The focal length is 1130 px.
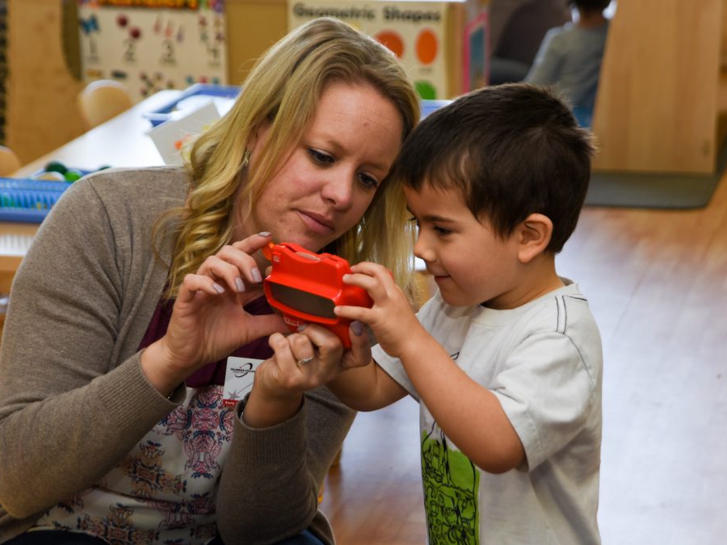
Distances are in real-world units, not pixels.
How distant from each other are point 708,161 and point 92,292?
426cm

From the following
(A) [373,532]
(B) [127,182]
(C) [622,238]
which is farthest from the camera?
(C) [622,238]

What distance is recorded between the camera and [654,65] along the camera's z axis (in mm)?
5197

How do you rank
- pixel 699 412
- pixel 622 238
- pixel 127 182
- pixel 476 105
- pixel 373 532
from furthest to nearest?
pixel 622 238 > pixel 699 412 > pixel 373 532 > pixel 127 182 > pixel 476 105

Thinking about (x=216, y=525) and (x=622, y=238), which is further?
(x=622, y=238)

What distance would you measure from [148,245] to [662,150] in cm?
416

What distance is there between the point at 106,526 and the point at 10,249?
1.01m

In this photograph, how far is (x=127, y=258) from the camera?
1.54m

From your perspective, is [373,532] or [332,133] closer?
[332,133]

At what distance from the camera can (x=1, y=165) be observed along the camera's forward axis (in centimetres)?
287

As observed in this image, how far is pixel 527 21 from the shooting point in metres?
6.04

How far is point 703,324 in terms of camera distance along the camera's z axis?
3.66 metres

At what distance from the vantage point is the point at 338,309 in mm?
1161

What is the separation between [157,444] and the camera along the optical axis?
1529 millimetres

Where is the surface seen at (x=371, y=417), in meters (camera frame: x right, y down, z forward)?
(0.02, 0.41, 3.17)

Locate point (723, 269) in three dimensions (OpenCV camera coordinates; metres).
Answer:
(1.31, -0.01, 4.11)

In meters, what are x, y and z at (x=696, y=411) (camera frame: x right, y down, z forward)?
(0.92, 0.38, 3.10)

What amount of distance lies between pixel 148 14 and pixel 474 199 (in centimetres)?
317

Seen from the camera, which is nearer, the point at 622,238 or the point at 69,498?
the point at 69,498

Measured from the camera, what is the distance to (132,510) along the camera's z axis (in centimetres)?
154

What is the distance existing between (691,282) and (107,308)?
2903 mm

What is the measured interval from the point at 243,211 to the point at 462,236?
0.43 metres

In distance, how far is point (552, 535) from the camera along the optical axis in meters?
1.28
